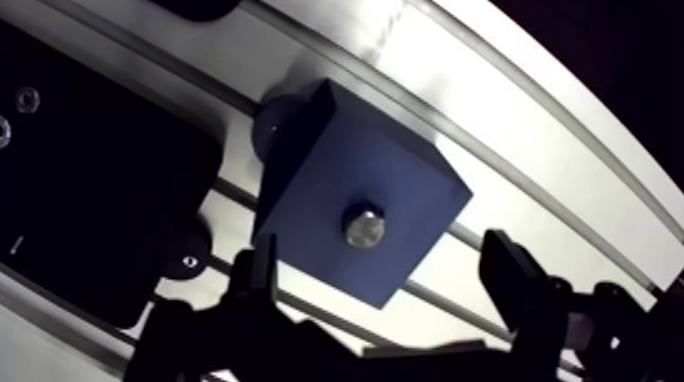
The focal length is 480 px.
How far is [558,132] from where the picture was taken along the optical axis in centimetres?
28.0

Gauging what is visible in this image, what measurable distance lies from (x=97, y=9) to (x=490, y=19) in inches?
8.63

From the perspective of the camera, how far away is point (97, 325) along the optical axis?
1.038 feet

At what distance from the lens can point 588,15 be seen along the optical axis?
10.04 inches

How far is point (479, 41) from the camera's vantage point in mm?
261

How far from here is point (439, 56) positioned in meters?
0.26

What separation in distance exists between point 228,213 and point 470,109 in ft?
0.52

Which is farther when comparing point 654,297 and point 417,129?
point 654,297

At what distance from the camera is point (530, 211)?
0.991 feet

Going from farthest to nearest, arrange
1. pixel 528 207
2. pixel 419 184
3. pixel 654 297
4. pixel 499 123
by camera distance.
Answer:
1. pixel 654 297
2. pixel 528 207
3. pixel 499 123
4. pixel 419 184

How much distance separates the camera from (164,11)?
0.764 ft

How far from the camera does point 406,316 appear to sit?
0.33m

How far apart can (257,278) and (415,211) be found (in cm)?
9.9

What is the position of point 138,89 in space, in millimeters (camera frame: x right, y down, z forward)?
(-114, -58, 250)

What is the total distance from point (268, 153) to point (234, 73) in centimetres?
4.8

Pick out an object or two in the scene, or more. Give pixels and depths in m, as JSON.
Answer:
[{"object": "blue block", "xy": [360, 209], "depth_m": 0.208}]

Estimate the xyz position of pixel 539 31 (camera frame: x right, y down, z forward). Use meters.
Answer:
(0.117, -0.093, 0.255)

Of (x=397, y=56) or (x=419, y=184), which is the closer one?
(x=419, y=184)
